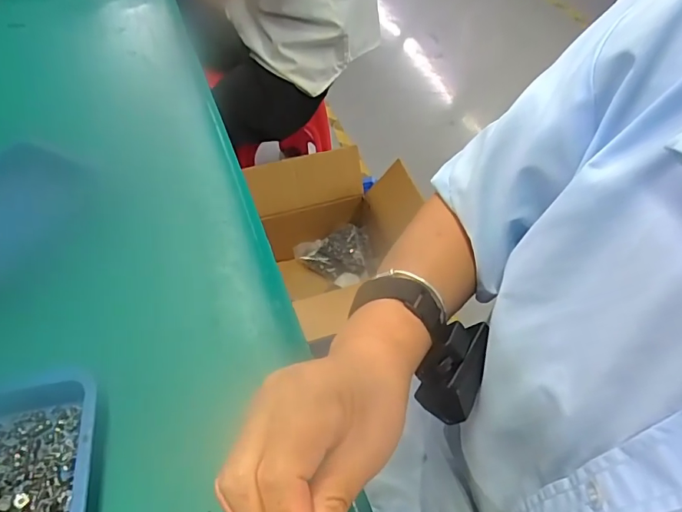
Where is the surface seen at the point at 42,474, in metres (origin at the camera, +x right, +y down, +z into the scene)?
(-0.180, 0.132, 0.281)

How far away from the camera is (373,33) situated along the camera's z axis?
1.056m

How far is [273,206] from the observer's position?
3.752 feet

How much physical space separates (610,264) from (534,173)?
67mm

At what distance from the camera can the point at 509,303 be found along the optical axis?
284mm

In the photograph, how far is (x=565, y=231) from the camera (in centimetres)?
24.5

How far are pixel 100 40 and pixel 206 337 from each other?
472 mm

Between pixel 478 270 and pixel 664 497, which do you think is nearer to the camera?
pixel 664 497

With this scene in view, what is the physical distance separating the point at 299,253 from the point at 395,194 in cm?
30.6

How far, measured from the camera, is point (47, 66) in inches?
23.26

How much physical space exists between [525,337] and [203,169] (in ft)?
1.135

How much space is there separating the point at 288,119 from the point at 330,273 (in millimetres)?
418

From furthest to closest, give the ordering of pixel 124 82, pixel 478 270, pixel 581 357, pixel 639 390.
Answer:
1. pixel 124 82
2. pixel 478 270
3. pixel 581 357
4. pixel 639 390

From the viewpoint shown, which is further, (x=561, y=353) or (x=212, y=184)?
(x=212, y=184)

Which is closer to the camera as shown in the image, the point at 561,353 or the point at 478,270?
the point at 561,353

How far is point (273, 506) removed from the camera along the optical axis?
0.172 metres

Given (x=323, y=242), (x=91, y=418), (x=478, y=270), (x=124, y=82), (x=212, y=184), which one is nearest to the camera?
(x=91, y=418)

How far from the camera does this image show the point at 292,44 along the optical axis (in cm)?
95.7

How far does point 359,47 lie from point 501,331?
90.8 centimetres

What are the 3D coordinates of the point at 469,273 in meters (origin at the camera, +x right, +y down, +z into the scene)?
(0.095, 0.013, 0.342)

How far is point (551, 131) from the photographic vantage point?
0.820 ft

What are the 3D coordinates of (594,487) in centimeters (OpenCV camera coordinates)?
(12.0, 10.9, 21.9)

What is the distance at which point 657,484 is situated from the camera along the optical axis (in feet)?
0.633
